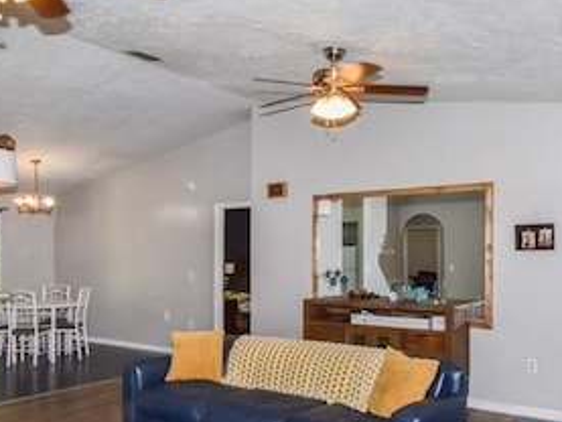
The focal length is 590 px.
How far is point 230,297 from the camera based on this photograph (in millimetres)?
8146

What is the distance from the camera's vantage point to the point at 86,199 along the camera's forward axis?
32.2ft

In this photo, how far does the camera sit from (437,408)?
2.92m

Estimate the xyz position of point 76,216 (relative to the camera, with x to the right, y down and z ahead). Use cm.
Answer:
(-345, 11, 995)

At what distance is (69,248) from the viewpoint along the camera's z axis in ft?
32.9

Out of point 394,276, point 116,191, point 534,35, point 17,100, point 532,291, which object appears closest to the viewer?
point 534,35

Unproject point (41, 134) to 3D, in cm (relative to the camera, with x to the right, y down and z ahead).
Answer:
(-286, -89, 715)

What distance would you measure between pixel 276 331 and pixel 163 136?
312cm

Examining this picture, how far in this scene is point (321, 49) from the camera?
410 centimetres

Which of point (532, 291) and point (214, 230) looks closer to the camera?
point (532, 291)

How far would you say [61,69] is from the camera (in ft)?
18.6

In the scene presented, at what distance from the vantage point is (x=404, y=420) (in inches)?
109

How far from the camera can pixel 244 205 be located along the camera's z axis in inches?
310

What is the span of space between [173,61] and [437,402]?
3481 millimetres

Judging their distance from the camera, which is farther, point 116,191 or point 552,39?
point 116,191

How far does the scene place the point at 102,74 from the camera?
19.3ft

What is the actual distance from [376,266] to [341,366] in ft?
12.3

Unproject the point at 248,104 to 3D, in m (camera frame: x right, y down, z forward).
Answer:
(-0.39, -1.25, 7.19)

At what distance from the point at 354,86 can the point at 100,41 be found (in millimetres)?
2102

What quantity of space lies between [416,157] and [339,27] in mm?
2472

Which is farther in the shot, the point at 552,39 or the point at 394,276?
the point at 394,276

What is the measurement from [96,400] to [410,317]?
307 cm

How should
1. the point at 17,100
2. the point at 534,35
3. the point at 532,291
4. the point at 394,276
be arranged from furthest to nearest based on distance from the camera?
1. the point at 394,276
2. the point at 17,100
3. the point at 532,291
4. the point at 534,35
